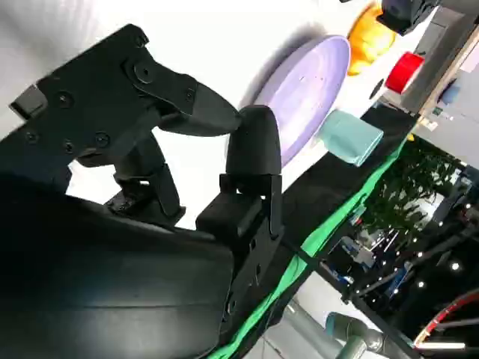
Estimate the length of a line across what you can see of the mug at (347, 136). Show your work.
Physical span ≈ 8.0 cm
Edges: (337, 157), (358, 118)
Span in pixels = √((358 − 337)² + (157 − 118)²) = 44 px
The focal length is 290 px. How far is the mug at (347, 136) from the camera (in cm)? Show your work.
Depth = focal length × physical span / span in pixels = 290 × 8.0 / 44 = 52.7 cm
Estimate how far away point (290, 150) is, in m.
0.45
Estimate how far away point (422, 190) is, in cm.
396.4
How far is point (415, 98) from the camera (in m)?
2.03
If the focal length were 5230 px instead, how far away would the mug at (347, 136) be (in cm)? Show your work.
Depth = focal length × physical span / span in pixels = 5230 × 8.0 / 44 = 950.9 cm
